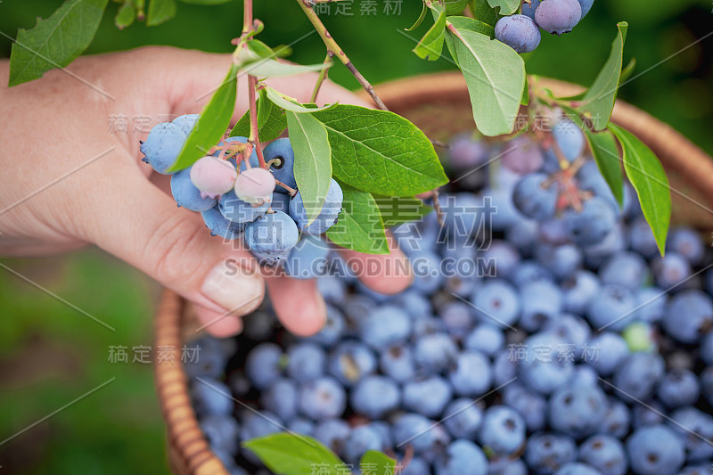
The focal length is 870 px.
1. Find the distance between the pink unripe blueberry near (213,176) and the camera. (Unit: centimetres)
24.9 cm
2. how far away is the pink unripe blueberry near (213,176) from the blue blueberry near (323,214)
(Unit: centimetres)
4.0 cm
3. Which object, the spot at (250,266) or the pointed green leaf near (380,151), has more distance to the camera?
The spot at (250,266)
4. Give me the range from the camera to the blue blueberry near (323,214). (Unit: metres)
0.273 m
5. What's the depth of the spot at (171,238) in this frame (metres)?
0.352 m
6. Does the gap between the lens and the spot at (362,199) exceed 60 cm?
No
